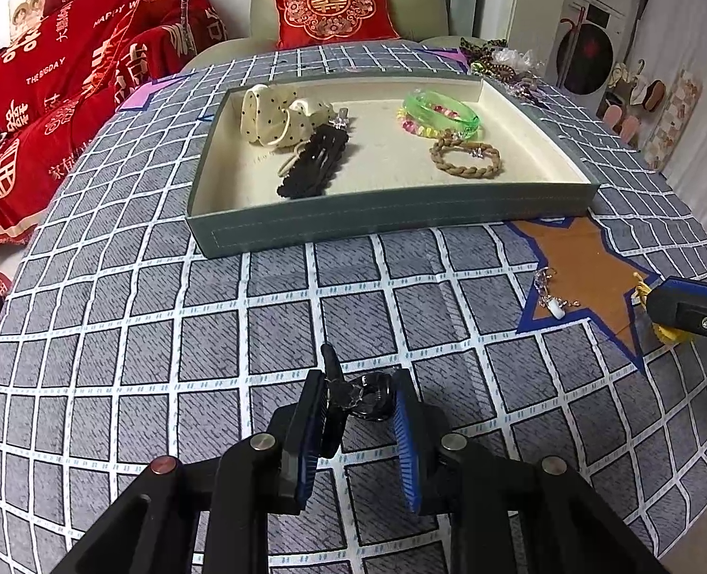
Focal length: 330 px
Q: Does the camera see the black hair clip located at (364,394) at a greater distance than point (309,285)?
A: no
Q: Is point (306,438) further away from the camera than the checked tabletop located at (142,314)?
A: no
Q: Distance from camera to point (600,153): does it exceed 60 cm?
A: no
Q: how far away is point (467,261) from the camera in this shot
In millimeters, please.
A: Point (467,261) sits about 193 mm away.
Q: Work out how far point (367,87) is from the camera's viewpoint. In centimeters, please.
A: It's 31.1 cm away.
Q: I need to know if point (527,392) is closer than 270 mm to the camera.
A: yes
